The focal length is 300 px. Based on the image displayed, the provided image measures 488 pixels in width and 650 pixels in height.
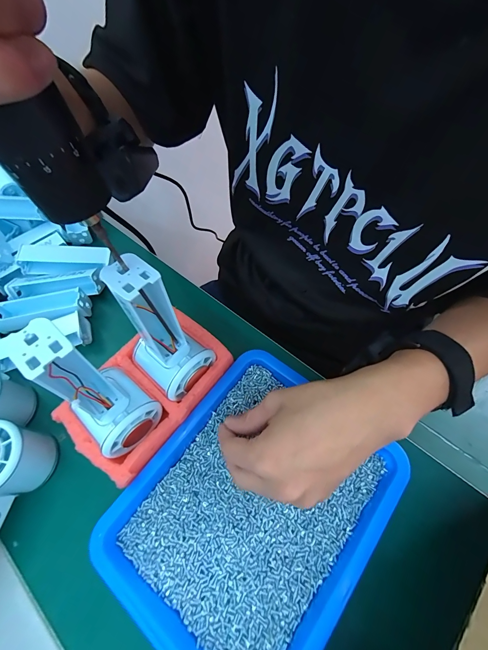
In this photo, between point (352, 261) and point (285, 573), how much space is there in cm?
27.2

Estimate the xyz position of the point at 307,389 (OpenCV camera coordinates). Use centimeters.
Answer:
(4.3, 4.4, 20.2)

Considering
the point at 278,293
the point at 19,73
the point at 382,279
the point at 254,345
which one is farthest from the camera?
the point at 278,293

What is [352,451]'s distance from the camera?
189mm

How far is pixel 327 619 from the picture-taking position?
7.93 inches

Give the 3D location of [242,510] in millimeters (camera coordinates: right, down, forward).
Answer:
(-1, 155, 248)

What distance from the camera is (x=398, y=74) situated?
0.168 m

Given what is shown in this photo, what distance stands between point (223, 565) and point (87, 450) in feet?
0.464

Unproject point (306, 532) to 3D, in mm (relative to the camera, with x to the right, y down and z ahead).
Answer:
(50, 165, 236)

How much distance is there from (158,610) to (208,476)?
0.094 meters

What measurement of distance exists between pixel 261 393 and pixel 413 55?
258mm

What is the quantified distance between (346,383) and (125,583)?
0.222 metres

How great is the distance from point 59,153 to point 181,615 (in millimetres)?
299

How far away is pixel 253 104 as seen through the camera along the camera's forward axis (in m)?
0.237

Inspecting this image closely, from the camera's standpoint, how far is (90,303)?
357 millimetres

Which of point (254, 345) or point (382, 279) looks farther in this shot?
point (254, 345)

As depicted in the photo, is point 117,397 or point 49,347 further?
point 117,397

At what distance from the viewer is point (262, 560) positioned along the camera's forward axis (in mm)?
231

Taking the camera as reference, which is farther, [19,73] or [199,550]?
[199,550]

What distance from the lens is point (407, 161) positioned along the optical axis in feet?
0.655

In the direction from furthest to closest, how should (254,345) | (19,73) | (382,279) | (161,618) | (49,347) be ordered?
(254,345) > (382,279) > (161,618) > (49,347) > (19,73)

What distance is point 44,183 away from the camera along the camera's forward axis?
4.52 inches

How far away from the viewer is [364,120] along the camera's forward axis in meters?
0.197
